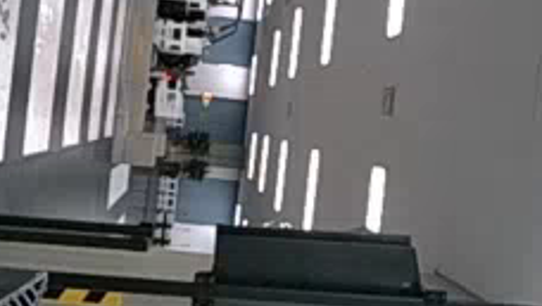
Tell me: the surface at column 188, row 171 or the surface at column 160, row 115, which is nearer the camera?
the surface at column 160, row 115
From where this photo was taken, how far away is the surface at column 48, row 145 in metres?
about 3.45 m
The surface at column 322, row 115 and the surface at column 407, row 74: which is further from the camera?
the surface at column 322, row 115
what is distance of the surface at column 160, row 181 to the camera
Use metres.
about 9.13 m
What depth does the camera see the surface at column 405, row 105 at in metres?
about 4.03 m
